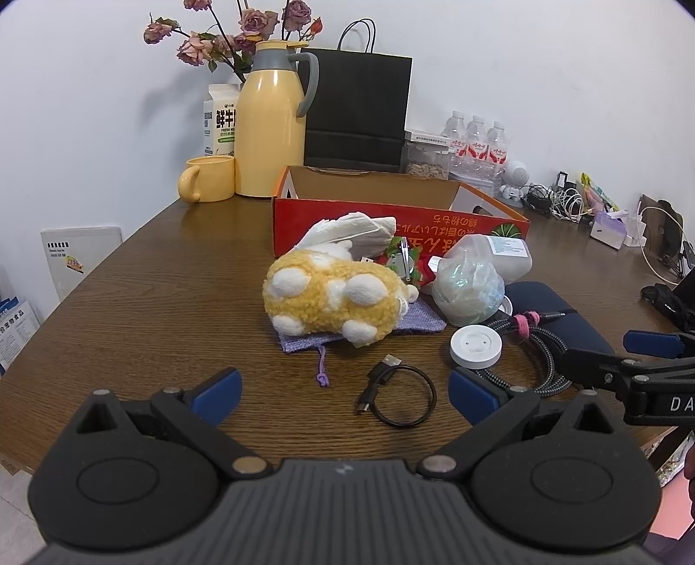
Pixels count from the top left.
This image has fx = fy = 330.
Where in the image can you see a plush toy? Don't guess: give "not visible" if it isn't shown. <335, 302>
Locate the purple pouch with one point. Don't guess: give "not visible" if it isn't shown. <421, 320>
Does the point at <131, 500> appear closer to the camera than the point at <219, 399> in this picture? Yes.
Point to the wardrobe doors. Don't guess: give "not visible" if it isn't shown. not visible
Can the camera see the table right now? Yes.
